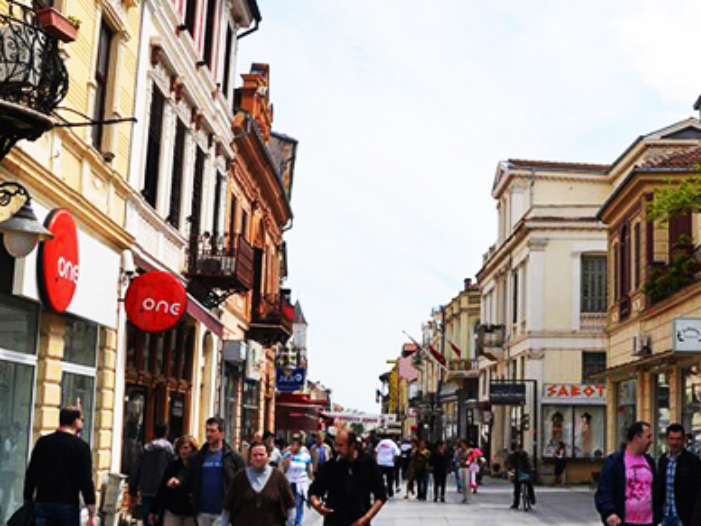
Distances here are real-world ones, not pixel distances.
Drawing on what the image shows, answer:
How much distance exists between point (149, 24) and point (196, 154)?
5.06m

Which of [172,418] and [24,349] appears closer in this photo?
[24,349]

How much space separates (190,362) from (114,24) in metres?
8.63

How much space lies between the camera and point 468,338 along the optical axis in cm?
6237

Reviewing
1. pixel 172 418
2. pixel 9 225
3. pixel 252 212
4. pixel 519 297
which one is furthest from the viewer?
pixel 519 297

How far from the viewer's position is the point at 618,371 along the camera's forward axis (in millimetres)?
28993

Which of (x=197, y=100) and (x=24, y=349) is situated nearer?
(x=24, y=349)

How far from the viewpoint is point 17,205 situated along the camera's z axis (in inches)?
470

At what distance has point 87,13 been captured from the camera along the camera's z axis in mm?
14050

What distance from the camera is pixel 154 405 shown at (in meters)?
19.1

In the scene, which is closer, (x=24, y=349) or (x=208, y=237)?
(x=24, y=349)

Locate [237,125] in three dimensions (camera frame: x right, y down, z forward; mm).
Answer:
(-2856, -3526, 25948)

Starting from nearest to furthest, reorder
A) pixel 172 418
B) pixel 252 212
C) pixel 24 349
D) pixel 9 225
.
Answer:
1. pixel 9 225
2. pixel 24 349
3. pixel 172 418
4. pixel 252 212

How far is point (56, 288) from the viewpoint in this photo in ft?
40.9

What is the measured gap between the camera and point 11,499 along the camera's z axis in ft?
41.5

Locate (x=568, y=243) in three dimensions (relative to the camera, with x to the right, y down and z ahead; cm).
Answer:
(946, -87, 4197)

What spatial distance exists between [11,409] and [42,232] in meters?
2.70

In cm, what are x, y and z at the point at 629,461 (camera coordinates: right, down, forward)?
(259, 185, 885)

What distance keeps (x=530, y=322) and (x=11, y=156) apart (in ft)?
106

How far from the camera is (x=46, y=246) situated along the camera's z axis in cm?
1215

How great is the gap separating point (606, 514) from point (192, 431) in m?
14.2

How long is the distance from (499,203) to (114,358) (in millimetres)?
36706

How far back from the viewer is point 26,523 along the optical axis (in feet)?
29.2
